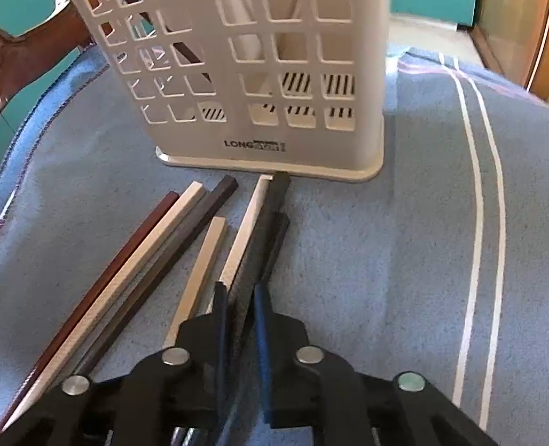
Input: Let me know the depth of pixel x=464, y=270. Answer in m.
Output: 0.126
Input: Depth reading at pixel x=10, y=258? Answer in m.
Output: 0.160
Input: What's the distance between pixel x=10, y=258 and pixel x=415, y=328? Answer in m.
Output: 0.229
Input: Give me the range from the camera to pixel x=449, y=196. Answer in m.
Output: 0.146
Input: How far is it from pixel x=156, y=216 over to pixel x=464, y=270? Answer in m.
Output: 0.155
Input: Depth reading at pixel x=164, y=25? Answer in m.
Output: 0.113
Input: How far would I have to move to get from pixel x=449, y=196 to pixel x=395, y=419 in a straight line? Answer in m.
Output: 0.116
